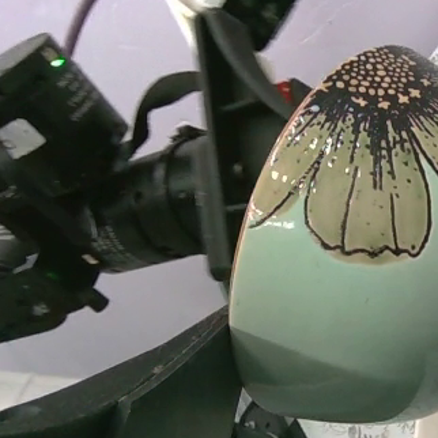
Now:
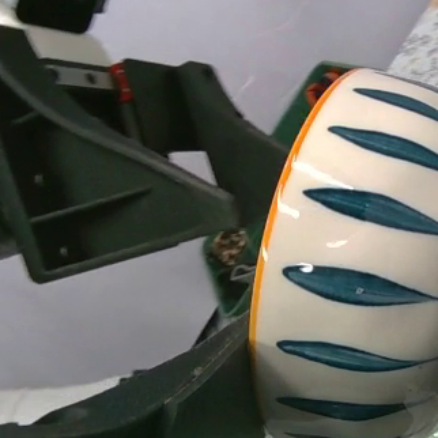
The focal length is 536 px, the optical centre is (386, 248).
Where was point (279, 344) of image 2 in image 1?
moved
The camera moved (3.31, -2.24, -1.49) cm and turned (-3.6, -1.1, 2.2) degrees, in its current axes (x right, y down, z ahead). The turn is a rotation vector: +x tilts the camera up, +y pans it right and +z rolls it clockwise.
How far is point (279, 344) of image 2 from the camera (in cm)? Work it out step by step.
Same point in image 1: it moved, so can't triangulate
Depth ≈ 11.3 cm
